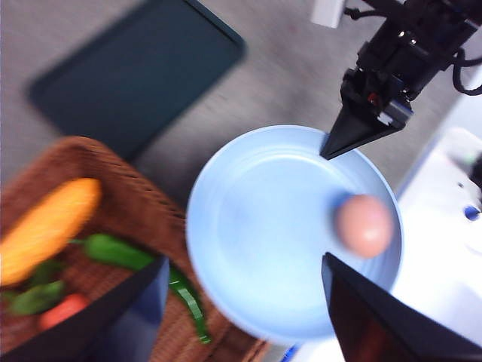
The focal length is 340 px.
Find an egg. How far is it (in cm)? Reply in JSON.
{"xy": [364, 219], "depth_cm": 29.4}
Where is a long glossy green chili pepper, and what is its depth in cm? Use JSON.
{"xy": [104, 248], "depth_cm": 35.0}
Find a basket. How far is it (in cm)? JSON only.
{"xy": [134, 211], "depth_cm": 38.9}
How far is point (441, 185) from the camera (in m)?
0.458
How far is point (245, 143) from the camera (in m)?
0.317
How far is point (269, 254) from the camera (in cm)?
30.8
